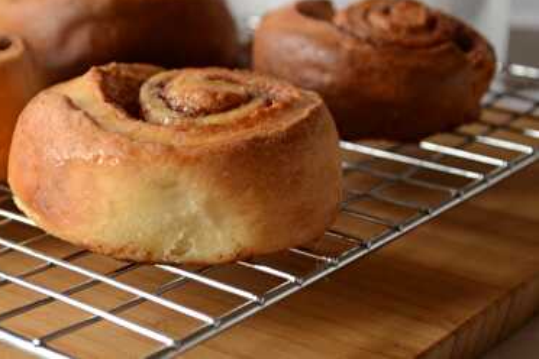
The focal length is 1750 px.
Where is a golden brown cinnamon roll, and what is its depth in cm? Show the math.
Pixel: (177, 162)
Edges: (12, 157), (339, 171)
Apparent size = √((339 - 12)² + (171 - 157)²) = 327 px
Actual size ≈ 8.3 cm
Depth = focal length · actual size / apparent size = 1750 · 8.3 / 327 = 44.4 cm
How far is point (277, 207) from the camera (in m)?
0.443
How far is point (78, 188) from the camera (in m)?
0.443
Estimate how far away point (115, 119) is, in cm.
45.2
